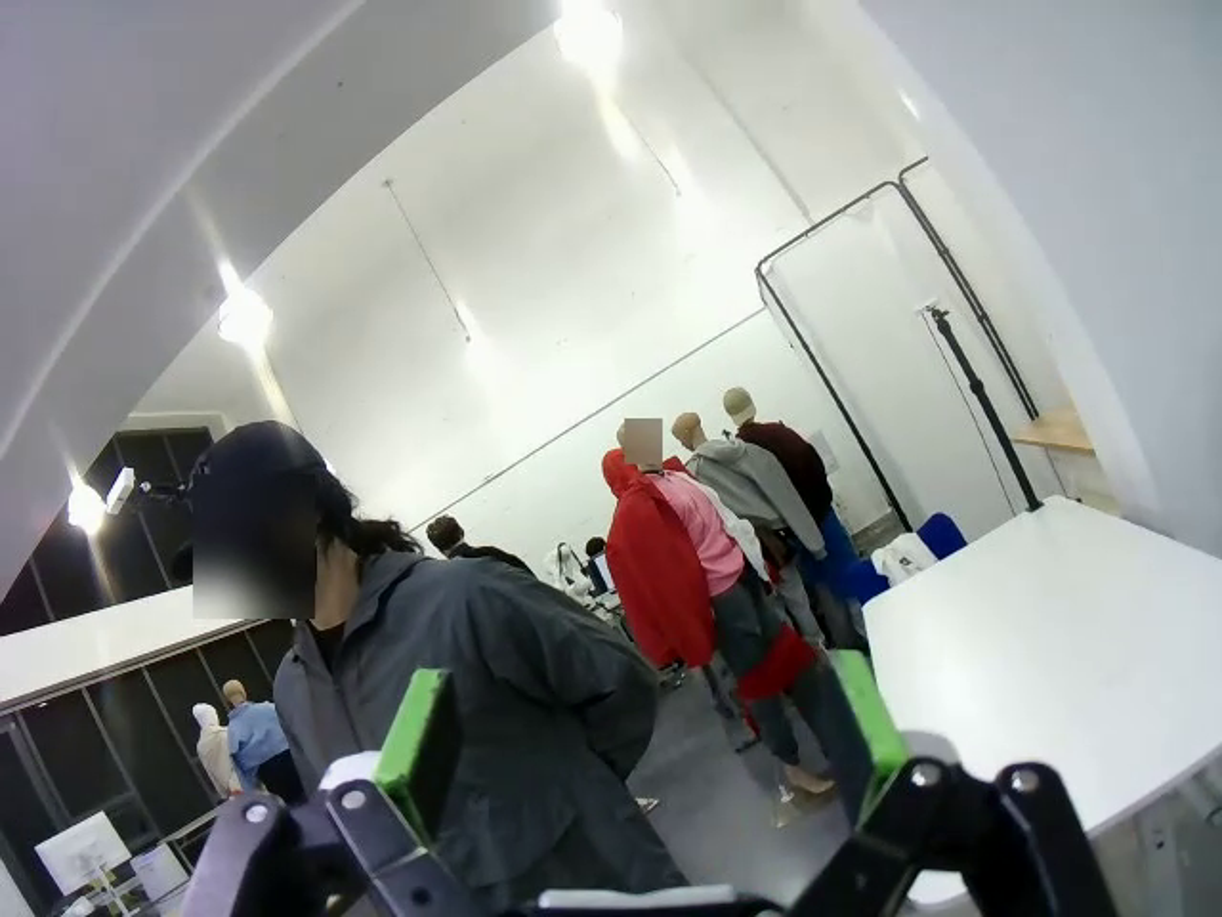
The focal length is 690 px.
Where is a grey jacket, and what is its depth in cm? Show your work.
Position in the image: (745, 472)
Edge pixels: (705, 441), (824, 547)
Span in the image = √((824 − 705)² + (547 − 441)²) = 159 px
Actual span ≈ 81.0 cm
Depth = focal length × actual span / span in the image = 690 × 81.0 / 159 = 351.5 cm
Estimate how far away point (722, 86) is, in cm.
592.1
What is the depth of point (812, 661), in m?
2.523
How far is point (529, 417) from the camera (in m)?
6.725
